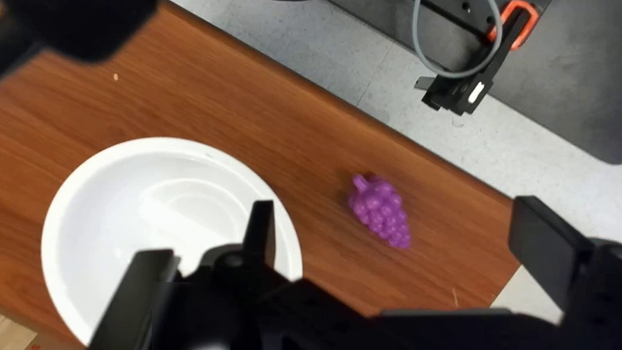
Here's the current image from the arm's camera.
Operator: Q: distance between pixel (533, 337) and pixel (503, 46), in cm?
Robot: 33.3 centimeters
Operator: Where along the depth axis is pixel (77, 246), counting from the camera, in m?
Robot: 0.368 meters
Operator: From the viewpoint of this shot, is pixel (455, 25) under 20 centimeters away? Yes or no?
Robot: no
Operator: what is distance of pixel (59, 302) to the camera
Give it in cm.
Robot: 36.0 centimeters
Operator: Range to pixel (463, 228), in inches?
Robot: 15.8 inches
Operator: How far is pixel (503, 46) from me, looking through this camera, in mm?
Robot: 365 millimeters
